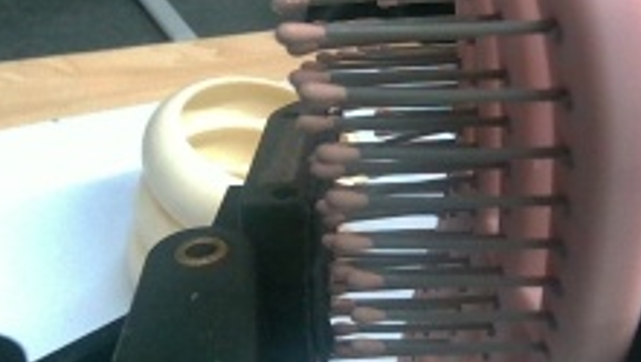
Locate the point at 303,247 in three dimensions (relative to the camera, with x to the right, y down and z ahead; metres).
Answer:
(-0.002, 0.008, 0.080)

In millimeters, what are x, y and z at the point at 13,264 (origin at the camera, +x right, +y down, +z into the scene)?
(-147, 40, 314)

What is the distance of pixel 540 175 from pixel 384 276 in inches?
0.96

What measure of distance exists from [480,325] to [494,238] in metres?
0.01

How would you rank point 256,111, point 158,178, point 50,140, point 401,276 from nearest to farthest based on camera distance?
point 401,276, point 158,178, point 256,111, point 50,140

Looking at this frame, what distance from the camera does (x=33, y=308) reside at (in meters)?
0.30

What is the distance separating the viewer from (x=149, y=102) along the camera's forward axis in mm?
437

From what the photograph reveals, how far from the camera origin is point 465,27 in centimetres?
6.2

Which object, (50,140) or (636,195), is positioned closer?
(636,195)

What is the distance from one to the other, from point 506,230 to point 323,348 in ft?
0.10

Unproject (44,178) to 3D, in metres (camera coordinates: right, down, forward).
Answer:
(-0.153, -0.002, 0.361)

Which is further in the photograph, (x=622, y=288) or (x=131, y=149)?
(x=131, y=149)

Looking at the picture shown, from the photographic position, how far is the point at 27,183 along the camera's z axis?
0.36 metres

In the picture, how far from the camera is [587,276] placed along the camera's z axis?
65mm

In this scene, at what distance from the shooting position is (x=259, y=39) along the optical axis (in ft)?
1.92

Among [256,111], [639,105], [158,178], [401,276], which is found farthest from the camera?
[256,111]

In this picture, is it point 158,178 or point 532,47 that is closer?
point 532,47

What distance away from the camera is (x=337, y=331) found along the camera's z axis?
0.09 m

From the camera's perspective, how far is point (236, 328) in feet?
0.21

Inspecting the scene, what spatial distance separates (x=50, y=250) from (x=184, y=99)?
110 millimetres

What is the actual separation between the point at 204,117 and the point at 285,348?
23.1 centimetres

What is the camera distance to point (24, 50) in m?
1.47

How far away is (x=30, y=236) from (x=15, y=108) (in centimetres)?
13.3
